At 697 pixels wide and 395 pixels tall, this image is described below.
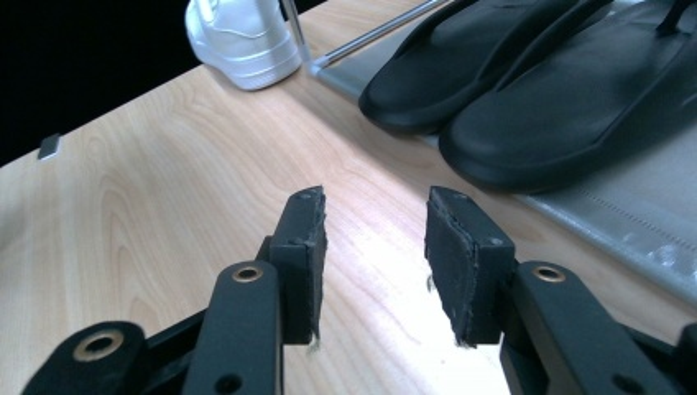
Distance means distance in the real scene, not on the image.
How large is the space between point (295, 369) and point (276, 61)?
0.311m

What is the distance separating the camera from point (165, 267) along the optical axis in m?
0.259

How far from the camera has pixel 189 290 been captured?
240mm

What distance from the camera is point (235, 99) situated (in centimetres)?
40.1

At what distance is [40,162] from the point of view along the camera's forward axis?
41.3 cm

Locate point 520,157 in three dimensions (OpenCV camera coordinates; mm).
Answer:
(100, -24, 205)

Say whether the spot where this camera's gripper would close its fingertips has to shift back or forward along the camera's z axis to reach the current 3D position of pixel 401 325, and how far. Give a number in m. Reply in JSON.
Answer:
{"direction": "forward", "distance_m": 0.079}

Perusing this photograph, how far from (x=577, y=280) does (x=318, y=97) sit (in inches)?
12.90

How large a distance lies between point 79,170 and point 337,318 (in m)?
0.346

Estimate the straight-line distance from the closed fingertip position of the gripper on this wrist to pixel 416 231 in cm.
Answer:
12.3

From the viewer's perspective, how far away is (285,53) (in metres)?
0.382

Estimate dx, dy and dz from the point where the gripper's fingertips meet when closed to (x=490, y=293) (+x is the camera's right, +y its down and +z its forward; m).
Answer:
(0.022, 0.012, -0.035)

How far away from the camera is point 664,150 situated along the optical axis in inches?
8.73

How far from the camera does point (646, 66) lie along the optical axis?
0.234m

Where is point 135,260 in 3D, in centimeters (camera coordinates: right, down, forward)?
(-16.1, 4.8, 27.0)

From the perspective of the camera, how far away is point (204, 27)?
38.8 cm

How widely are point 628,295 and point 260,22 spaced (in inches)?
14.43

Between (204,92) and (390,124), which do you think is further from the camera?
(204,92)

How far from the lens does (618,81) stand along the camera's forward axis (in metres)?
0.227

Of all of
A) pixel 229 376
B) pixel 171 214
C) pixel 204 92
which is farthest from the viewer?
pixel 204 92

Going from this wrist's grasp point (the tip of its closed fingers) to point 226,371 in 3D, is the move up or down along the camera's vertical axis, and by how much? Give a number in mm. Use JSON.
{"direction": "down", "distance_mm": 16}

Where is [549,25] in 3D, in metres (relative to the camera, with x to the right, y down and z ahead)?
(0.151, -0.129, 0.264)

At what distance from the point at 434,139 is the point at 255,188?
0.148m

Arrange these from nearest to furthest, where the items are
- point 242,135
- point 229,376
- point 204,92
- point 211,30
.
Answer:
1. point 229,376
2. point 242,135
3. point 211,30
4. point 204,92

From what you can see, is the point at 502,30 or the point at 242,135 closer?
the point at 502,30

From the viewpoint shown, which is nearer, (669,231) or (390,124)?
(669,231)

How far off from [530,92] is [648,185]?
0.089m
